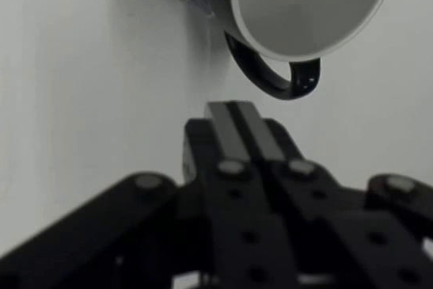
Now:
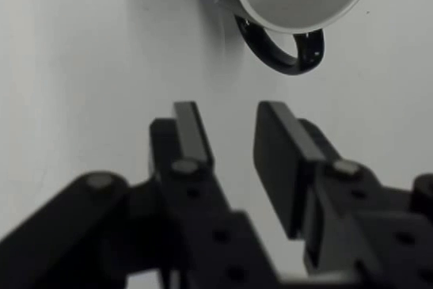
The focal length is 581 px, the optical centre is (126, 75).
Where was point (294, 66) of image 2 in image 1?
[287, 90]
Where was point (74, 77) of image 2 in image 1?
[47, 85]
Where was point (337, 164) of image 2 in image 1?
on the gripper
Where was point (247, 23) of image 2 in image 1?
[238, 39]
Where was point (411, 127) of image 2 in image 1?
[394, 149]
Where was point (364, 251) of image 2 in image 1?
on the gripper
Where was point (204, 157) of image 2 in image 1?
on the gripper
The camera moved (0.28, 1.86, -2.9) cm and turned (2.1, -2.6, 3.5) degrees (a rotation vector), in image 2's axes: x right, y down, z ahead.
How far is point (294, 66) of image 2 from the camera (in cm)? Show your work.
Match in image 1: (287, 90)
Lens distortion: small
Corrected for the turn = (287, 90) rotated by (-2.1, 2.6, -3.5) degrees = (317, 101)
Parallax in y = 101 - 66 = 35 px
Pixels from centre = 101 - 75 = 26 px
Depth = (focal length * move down - pixels from centre * move ahead) / parallax = (581 * 1.86 - 26 * (-2.9)) / 35 = (1080.66 - (-75.4)) / 35 = 1156.06 / 35 = 33.0 cm
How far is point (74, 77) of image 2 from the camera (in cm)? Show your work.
Match in image 1: (47, 85)
Lens distortion: small
Corrected for the turn = (47, 85) rotated by (-2.1, 2.6, -3.5) degrees = (75, 110)
Parallax in y = 110 - 77 = 33 px
Pixels from centre = 110 - 75 = 35 px
Depth = (focal length * move down - pixels from centre * move ahead) / parallax = (581 * 1.86 - 35 * (-2.9)) / 33 = (1080.66 - (-101.5)) / 33 = 1182.16 / 33 = 35.8 cm
